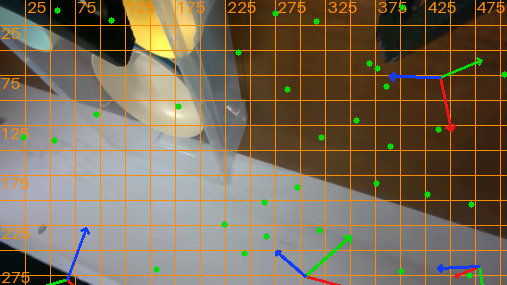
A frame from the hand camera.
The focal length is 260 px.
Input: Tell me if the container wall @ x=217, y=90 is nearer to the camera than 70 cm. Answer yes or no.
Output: yes
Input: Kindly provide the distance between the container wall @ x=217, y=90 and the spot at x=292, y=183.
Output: Just about 35.6 cm.
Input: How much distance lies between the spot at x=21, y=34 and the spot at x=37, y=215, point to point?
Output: That's roughly 47.2 cm.
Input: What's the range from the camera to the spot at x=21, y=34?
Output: It's roughly 30.8 cm from the lens.
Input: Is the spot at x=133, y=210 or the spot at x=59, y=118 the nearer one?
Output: I'd say the spot at x=133, y=210.
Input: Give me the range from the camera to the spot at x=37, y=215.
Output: I'd estimate 59.5 cm.
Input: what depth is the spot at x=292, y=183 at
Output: About 62.1 cm.
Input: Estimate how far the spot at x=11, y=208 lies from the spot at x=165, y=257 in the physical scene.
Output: Roughly 40.1 cm in a straight line.
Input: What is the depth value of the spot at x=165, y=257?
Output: 54.2 cm from the camera.
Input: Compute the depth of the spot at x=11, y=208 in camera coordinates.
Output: About 60.5 cm.
